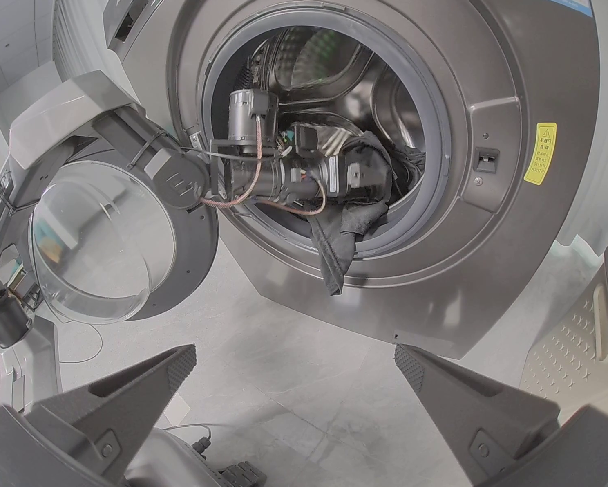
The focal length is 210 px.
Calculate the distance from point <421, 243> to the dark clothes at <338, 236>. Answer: Somewhere around 4.7 inches.
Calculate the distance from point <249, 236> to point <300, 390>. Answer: Somewhere around 15.5 inches.
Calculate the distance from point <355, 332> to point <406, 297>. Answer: Somewhere around 9.9 inches.
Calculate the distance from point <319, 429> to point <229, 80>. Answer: Somewhere around 26.0 inches.
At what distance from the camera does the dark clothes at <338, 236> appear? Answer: Roughly 12.5 inches from the viewpoint.
